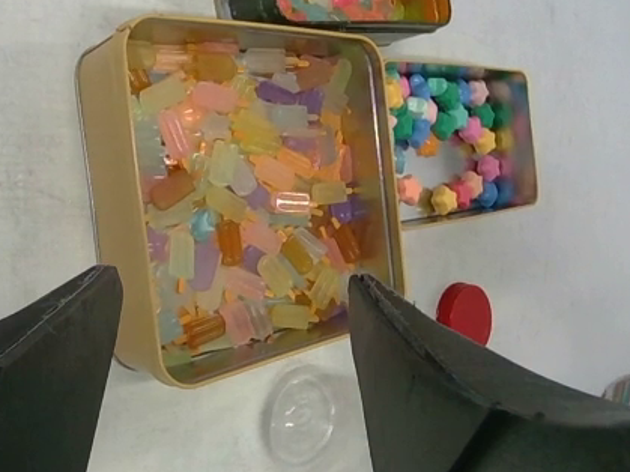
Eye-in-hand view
Point (257,197) or point (96,98), farther from camera?
A: point (257,197)
B: point (96,98)
A
Say whether point (245,173) is located less than 6.6 in from the camera that shot this.
A: No
B: Yes
A
Depth to point (409,116), please.
A: 12.8 in
B: 9.0 in
C: 6.4 in
D: 18.0 in
D
how far apart point (281,154) and point (438,436)
A: 12.0 in
B: 6.8 in
C: 2.2 in
D: 3.8 in
A
What's the distance to point (57,111) from the camera position?
A: 17.5 in
B: 11.5 in
C: 26.5 in
D: 40.2 in
B
nearer the camera? point (281,154) or point (438,436)
A: point (438,436)
B: point (281,154)
A
Distance between point (257,197) and point (57,111) please
A: 8.7 in
B: 15.1 in
C: 5.0 in
C
